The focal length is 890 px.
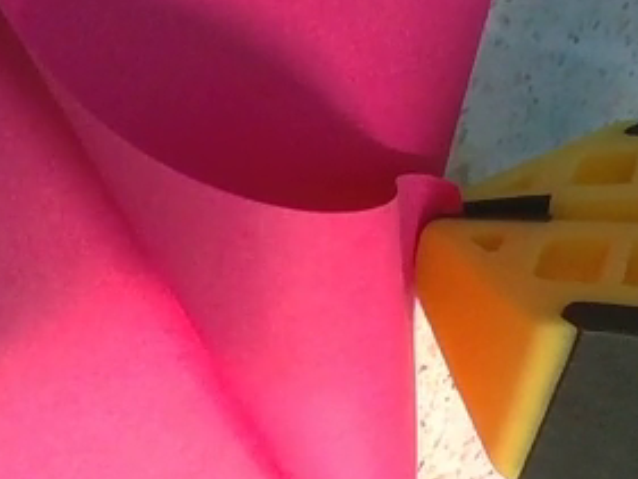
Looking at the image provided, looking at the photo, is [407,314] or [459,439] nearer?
[407,314]

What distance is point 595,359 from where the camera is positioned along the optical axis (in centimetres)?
11.8

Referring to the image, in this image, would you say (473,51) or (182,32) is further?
(473,51)

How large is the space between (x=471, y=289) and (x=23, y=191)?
0.224 ft

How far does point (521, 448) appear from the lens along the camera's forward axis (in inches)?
5.29

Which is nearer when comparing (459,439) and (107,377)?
(107,377)

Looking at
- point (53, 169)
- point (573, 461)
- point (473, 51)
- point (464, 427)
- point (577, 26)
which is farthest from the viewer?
point (464, 427)

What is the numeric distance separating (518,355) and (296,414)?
0.129 ft

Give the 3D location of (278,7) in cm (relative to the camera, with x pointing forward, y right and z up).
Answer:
(11.8, -0.6, 3.1)

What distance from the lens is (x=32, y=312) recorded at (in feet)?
0.35

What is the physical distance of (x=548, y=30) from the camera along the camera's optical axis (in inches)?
6.59

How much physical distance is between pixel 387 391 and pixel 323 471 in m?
0.02

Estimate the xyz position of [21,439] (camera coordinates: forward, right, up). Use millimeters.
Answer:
(113, -39, -26)

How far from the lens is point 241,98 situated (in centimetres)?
11.9

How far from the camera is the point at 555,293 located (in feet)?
0.41

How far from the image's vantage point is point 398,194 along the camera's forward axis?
5.64 inches

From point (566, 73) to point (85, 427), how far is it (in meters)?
0.12

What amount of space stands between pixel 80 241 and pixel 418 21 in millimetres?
63

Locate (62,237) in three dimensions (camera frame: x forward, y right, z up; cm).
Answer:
(10.8, -3.2, 0.0)

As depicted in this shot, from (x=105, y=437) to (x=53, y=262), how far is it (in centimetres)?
3.0

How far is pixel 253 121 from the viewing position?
0.12m

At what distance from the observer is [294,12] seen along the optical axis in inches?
4.74

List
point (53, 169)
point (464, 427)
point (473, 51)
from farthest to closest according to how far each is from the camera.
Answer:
point (464, 427) > point (473, 51) > point (53, 169)
